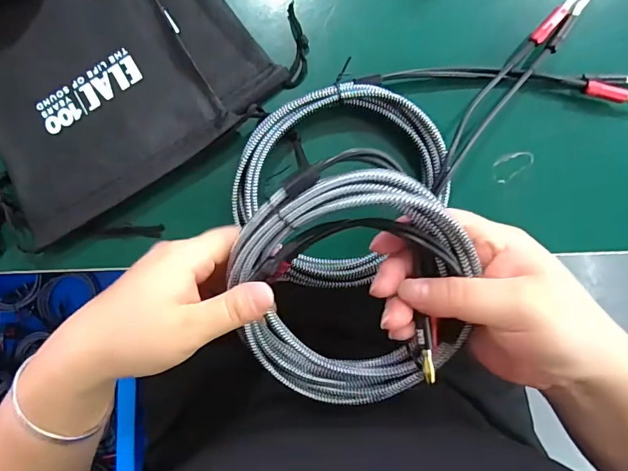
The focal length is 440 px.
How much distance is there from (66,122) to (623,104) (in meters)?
0.404

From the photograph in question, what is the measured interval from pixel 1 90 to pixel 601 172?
46.0cm

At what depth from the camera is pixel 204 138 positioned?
1.039 feet

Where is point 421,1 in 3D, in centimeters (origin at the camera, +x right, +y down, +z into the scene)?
(7.5, -17.4, 34.7)

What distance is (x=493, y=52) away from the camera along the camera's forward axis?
0.340 meters

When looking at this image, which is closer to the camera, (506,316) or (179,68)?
(506,316)

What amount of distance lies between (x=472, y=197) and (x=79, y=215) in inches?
11.55

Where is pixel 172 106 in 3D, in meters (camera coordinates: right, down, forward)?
(-0.111, -0.100, 0.325)

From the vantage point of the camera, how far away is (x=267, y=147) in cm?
31.7

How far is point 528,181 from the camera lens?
343mm

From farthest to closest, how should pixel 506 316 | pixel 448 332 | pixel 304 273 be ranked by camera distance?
pixel 304 273 > pixel 448 332 > pixel 506 316

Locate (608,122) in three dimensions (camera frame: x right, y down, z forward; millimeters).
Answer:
(195, -77, 345)

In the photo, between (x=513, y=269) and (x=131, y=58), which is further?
(x=131, y=58)

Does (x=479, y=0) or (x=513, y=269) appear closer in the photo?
(x=513, y=269)

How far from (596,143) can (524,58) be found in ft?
0.253

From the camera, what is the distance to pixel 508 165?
1.129 ft

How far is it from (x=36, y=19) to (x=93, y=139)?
4.39 inches

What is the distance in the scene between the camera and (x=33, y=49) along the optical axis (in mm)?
324

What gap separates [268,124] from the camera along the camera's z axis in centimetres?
31.4

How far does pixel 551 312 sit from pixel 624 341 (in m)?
0.053

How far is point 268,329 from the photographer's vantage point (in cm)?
28.3

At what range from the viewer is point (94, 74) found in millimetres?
326

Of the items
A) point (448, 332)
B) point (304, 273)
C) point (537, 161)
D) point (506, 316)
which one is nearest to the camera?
point (506, 316)
